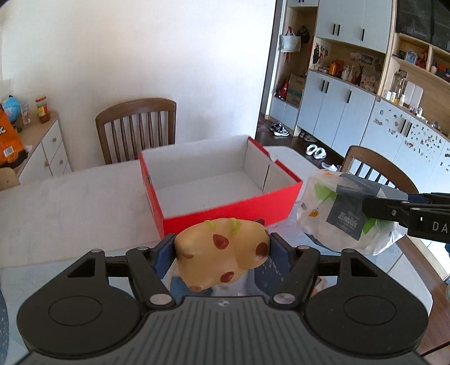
Would the test x < width / 2 evaluate to true for the box at pixel x=297, y=81? -> no
Suppose the left side of the image were blacked out. Would the box at pixel x=297, y=81 be hidden? -> no
